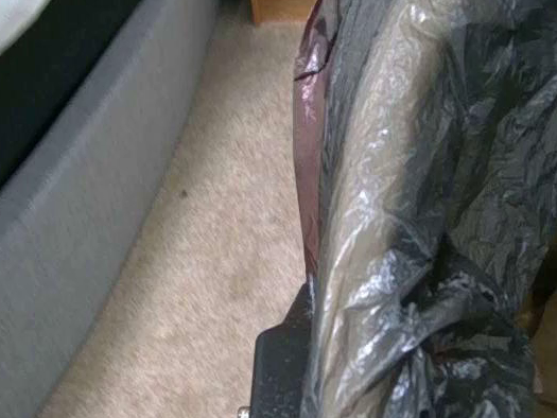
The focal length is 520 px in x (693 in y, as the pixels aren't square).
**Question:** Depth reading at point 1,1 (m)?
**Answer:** 0.475m.

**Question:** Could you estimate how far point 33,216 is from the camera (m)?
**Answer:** 0.562m.

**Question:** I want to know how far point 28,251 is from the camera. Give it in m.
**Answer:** 0.561m.

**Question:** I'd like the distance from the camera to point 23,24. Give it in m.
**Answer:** 0.497m.

